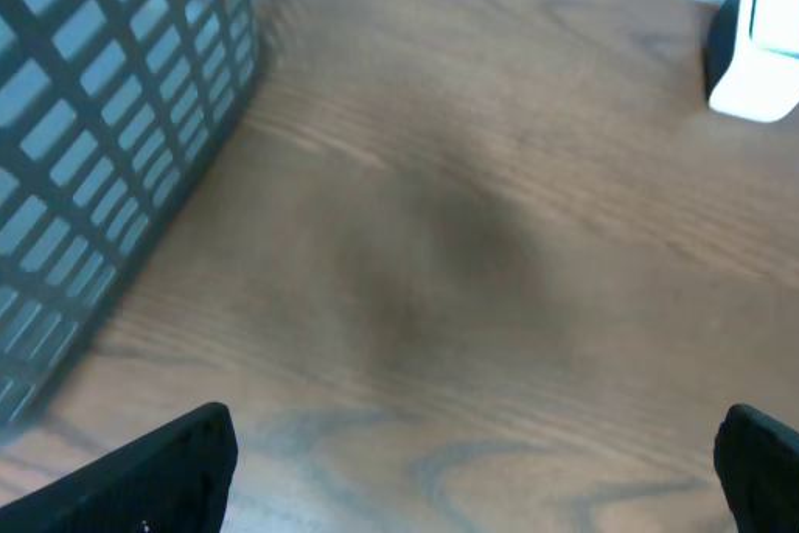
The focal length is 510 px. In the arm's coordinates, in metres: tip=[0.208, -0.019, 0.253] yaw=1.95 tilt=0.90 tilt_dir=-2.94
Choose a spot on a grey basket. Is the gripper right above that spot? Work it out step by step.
Grey basket: at (117, 61)
Where the gripper would land: (385, 466)
Gap right in the image ≈ -0.145 m
Gap up in the image ≈ 0.165 m
Image right, in the arm's axes = (cos(yaw), sin(yaw)) = (cos(1.95), sin(1.95)) = (-0.370, 0.929)
Image up, in the arm's axes = (-sin(yaw), cos(yaw)) = (-0.929, -0.370)
Move = gap right × image right + gap up × image up = -0.145 × (-0.370, 0.929) + 0.165 × (-0.929, -0.370) = (-0.100, -0.196) m
New position = tip + move = (0.208, -0.019) + (-0.100, -0.196) = (0.108, -0.215) m
Distance to move = √((-0.100)² + (-0.196)²) = 0.220 m
Lined up (within 0.02 m)? 0.220 ≥ 0.02, so no
